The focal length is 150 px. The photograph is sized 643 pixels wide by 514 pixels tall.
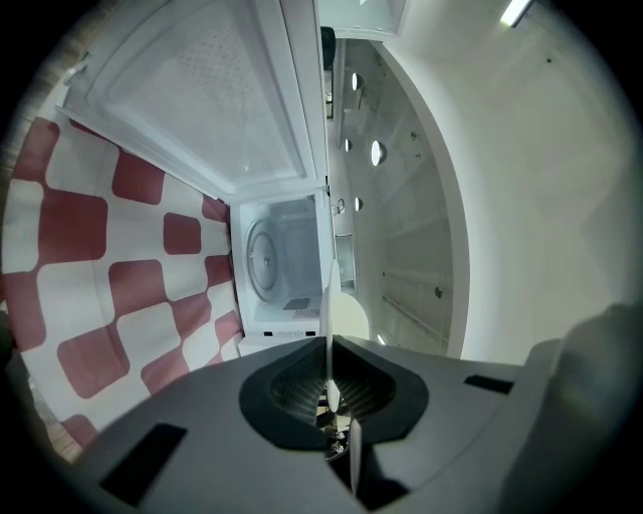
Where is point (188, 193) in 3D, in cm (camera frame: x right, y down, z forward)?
(-24.6, -12.3, 20.9)

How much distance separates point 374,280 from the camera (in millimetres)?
5128

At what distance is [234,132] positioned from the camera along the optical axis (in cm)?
13.1

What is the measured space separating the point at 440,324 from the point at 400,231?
2485mm

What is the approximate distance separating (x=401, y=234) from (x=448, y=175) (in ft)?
9.47

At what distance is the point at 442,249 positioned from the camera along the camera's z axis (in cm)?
240.2

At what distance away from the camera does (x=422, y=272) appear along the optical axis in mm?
3039

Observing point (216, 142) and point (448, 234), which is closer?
point (216, 142)

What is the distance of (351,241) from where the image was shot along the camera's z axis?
5508 millimetres

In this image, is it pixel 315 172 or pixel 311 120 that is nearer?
pixel 311 120

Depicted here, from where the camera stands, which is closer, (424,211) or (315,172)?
(315,172)

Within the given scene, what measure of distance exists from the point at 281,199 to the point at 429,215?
10.849 ft

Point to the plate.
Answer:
[333, 300]

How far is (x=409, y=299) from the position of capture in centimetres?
356.3

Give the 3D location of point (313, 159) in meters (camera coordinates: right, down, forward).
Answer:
(-0.015, -0.154, 0.205)

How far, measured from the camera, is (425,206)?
270.4 cm

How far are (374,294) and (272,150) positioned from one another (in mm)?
5501

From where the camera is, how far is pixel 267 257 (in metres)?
0.46
